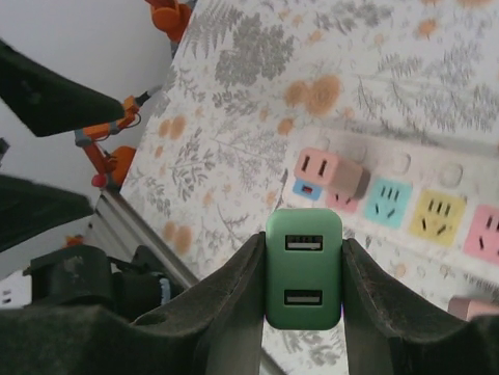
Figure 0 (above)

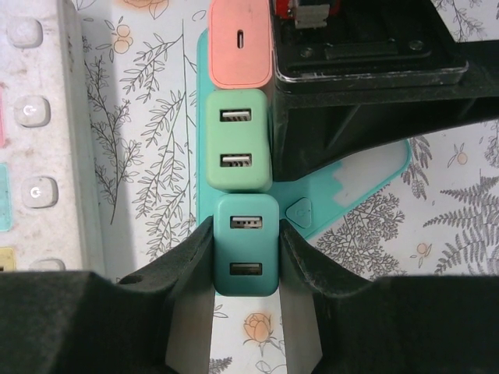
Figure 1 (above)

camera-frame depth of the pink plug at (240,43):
12.8 cm
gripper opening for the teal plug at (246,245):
2.4 cm
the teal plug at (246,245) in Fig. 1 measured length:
3.9 cm
